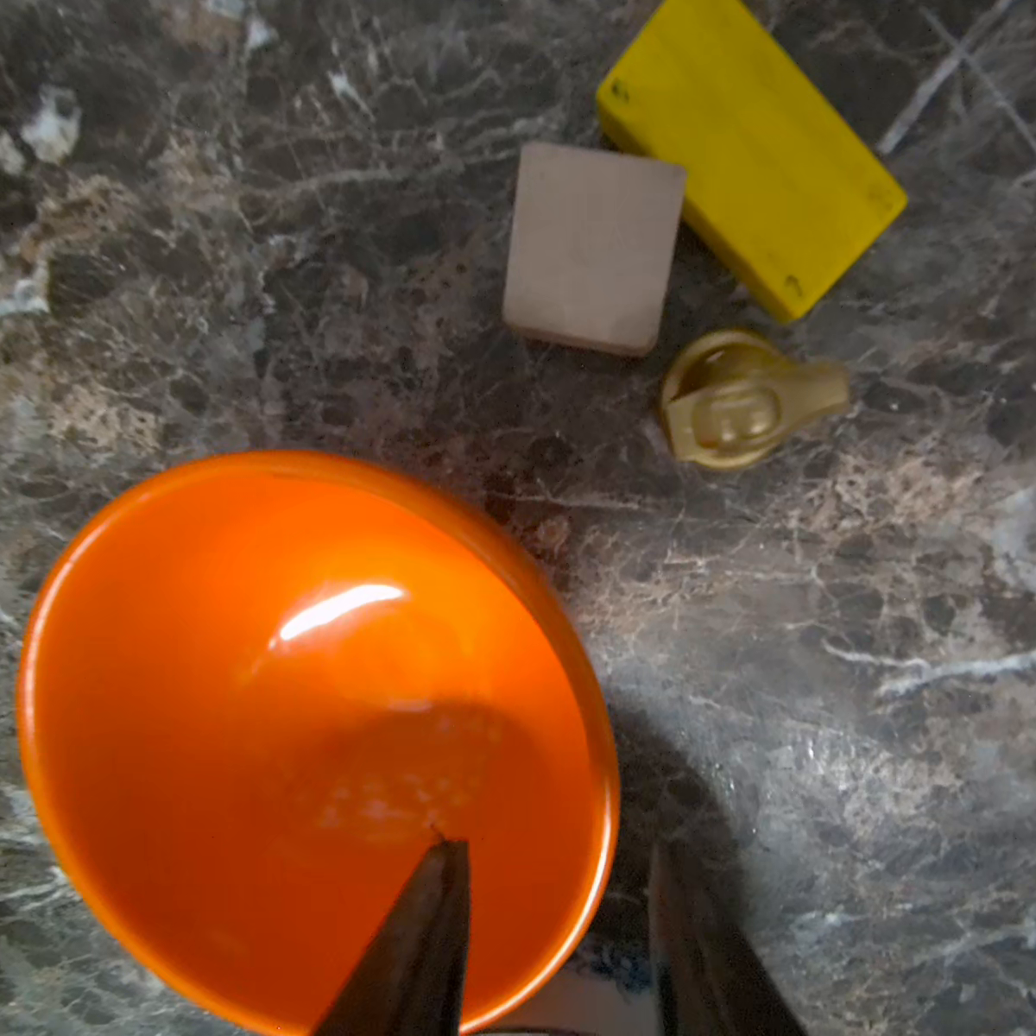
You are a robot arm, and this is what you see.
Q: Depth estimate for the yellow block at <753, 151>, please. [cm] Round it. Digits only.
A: 11
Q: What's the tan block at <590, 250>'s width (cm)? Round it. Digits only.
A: 3
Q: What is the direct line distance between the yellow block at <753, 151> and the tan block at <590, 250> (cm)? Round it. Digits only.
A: 4
